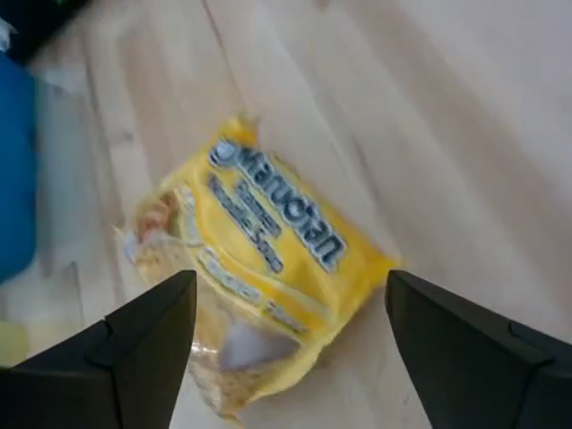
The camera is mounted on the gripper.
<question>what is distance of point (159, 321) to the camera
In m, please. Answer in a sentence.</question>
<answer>From the lens, point (159, 321) is about 0.075 metres away.</answer>
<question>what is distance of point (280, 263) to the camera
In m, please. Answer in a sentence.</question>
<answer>From the lens, point (280, 263) is about 0.176 metres away.</answer>
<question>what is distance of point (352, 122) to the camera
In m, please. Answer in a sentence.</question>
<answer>From the lens, point (352, 122) is about 0.228 metres away.</answer>
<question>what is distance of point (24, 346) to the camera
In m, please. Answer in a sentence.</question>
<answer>From the lens, point (24, 346) is about 0.289 metres away.</answer>
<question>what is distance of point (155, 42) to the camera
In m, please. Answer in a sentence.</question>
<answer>From the lens, point (155, 42) is about 0.333 metres away.</answer>
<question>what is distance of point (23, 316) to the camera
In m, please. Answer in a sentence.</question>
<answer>From the lens, point (23, 316) is about 0.303 metres away.</answer>
